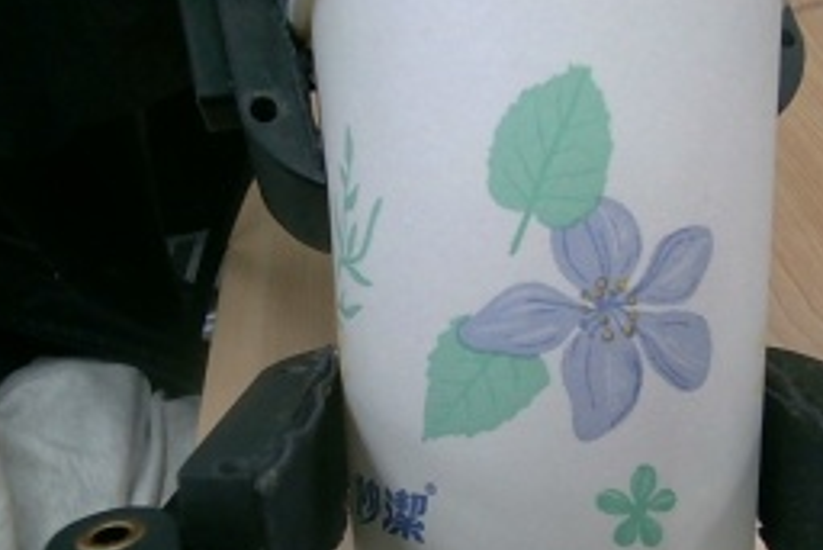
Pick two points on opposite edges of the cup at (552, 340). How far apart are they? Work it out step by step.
Real size ≈ 4.9 cm
Edges: (339, 340), (763, 340)
Apparent size = 763 - 339 = 424 px
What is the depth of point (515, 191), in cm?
6.9
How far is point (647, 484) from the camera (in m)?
0.075
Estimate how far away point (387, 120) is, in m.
0.072
